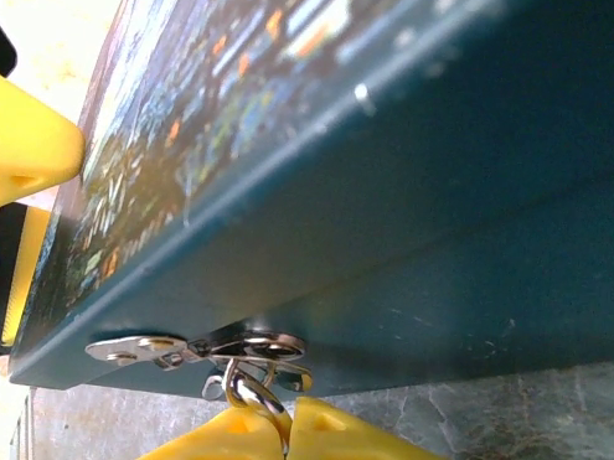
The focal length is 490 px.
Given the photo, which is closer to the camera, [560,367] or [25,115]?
[560,367]

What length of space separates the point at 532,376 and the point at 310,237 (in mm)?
64

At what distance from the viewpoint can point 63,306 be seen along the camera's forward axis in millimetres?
80

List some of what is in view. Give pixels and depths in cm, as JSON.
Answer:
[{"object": "blue-and-yellow swirl-painted lid", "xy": [470, 197], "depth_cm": 3.9}, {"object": "small silver hasp plate", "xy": [137, 349], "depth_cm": 7.4}]

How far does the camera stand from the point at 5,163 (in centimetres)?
10.8

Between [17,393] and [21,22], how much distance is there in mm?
455

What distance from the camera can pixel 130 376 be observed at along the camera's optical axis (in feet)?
0.36

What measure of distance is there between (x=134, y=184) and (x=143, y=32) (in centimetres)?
4.9

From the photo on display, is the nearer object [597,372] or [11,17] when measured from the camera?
[597,372]

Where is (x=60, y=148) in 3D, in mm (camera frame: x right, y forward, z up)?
(-62, 119, 20)

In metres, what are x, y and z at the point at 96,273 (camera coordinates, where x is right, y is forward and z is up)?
(-0.030, 0.067, -0.006)

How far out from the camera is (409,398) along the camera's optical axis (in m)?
0.11

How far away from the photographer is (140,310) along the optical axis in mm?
62

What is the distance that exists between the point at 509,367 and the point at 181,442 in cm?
5.7

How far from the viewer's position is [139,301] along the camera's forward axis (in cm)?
5.9

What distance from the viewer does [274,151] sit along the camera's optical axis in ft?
0.12

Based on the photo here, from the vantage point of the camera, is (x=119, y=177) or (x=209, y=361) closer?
(x=119, y=177)

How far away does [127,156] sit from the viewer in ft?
0.23
